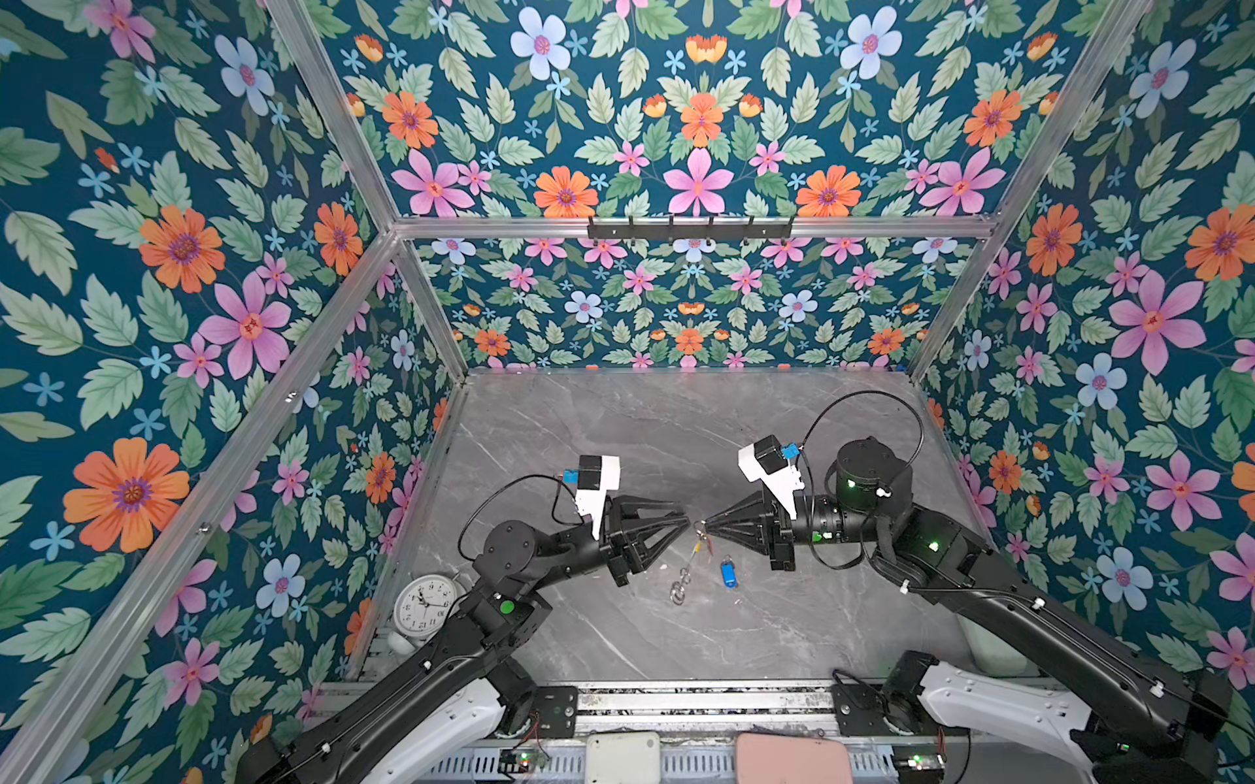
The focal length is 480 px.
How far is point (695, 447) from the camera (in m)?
1.094
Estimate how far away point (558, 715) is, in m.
0.750
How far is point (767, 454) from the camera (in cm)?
51.0
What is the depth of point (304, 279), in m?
0.751
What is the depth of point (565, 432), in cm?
111.5
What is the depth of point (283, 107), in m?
0.706
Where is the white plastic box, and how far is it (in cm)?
(606, 754), 70.5 cm
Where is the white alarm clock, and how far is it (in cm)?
(423, 602), 82.6 cm
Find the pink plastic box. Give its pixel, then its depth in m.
(755, 754), 0.702 m
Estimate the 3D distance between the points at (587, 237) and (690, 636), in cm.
76.7
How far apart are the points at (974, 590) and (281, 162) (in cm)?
104.2
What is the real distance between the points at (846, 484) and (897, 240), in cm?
72.6
